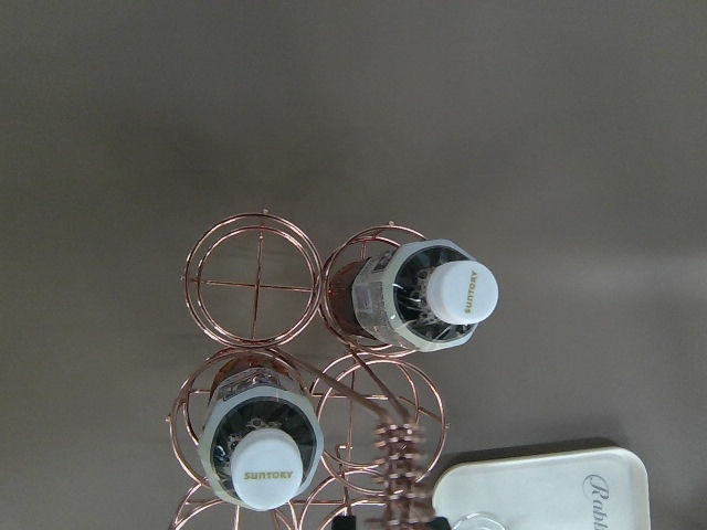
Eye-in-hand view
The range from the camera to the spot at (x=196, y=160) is 0.48 metres.
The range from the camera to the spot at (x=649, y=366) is 0.56 metres.
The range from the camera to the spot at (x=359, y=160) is 0.51 metres.
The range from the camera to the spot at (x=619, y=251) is 0.55 metres.
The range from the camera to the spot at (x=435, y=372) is 0.52 metres.
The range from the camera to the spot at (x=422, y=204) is 0.52 metres.
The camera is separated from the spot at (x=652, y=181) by 0.55 metres.
